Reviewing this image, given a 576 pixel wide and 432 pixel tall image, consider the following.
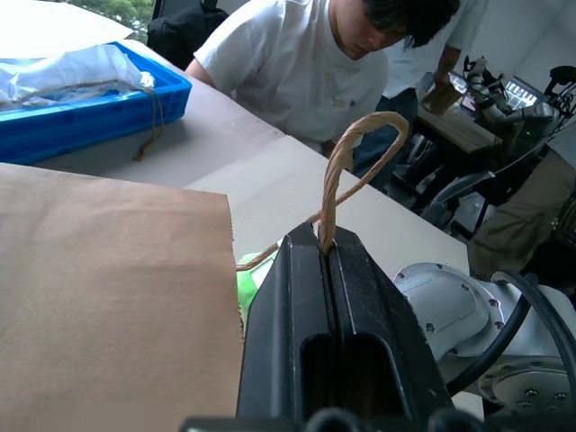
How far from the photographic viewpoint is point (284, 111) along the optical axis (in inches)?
34.06

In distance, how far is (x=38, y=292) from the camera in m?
0.12

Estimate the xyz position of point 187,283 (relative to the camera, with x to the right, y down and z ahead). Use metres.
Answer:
(-0.038, 0.025, 0.137)

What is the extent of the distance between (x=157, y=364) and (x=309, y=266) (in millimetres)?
72

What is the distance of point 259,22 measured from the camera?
742 millimetres

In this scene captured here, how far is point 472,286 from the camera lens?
0.20 meters

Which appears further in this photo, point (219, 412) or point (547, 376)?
point (547, 376)

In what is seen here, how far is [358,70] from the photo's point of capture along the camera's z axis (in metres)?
0.87

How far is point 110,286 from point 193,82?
2.136 feet

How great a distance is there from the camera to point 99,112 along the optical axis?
1.265 feet

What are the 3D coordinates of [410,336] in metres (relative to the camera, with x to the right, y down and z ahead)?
(0.023, 0.021, 0.063)

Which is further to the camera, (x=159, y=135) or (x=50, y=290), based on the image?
(x=159, y=135)

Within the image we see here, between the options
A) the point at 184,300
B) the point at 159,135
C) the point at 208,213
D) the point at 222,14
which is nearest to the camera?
the point at 184,300

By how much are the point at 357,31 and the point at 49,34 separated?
0.57 meters

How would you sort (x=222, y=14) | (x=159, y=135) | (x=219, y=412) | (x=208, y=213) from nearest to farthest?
(x=219, y=412)
(x=208, y=213)
(x=159, y=135)
(x=222, y=14)

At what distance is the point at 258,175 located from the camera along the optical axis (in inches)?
20.32

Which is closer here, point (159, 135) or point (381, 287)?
point (381, 287)

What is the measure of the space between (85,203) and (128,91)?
33.9 centimetres

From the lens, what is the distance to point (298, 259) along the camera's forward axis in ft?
0.24

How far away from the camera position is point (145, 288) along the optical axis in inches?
5.12

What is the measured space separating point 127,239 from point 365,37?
2.423ft

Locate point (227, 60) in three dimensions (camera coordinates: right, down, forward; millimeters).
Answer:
(-125, -338, 750)

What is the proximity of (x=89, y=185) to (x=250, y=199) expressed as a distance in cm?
30.3
